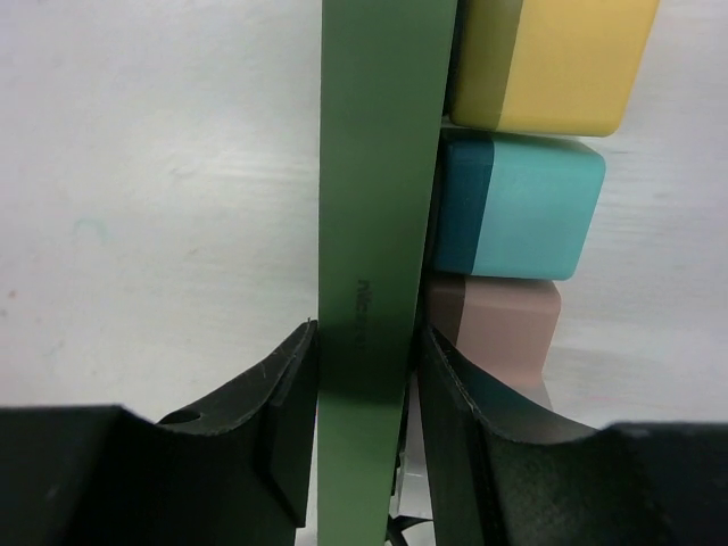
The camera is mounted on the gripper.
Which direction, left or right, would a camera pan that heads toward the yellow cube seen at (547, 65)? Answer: Right
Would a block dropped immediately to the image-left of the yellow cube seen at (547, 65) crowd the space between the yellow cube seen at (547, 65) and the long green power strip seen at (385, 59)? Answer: Yes
